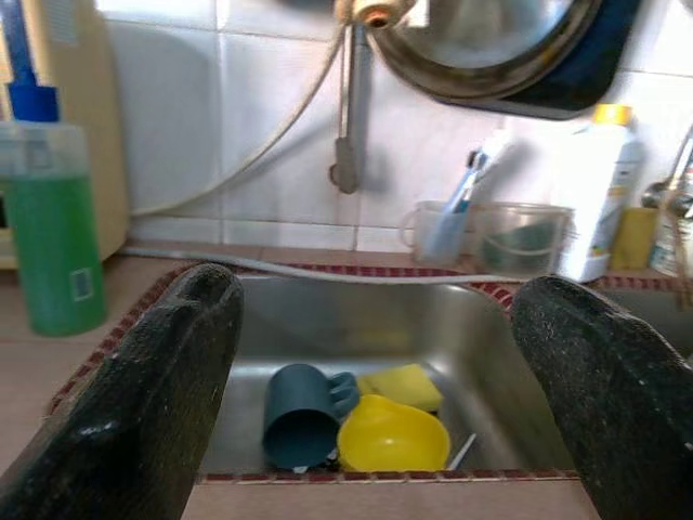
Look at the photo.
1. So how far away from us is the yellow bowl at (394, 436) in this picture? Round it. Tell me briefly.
The yellow bowl at (394, 436) lies at roughly 0.44 m from the camera.
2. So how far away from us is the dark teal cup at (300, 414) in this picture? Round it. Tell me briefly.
The dark teal cup at (300, 414) lies at roughly 0.47 m from the camera.
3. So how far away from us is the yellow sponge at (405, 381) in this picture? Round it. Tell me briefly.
The yellow sponge at (405, 381) lies at roughly 0.56 m from the camera.
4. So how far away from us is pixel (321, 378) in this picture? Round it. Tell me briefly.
Pixel (321, 378) lies at roughly 0.49 m from the camera.
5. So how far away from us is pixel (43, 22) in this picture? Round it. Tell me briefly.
Pixel (43, 22) lies at roughly 0.36 m from the camera.
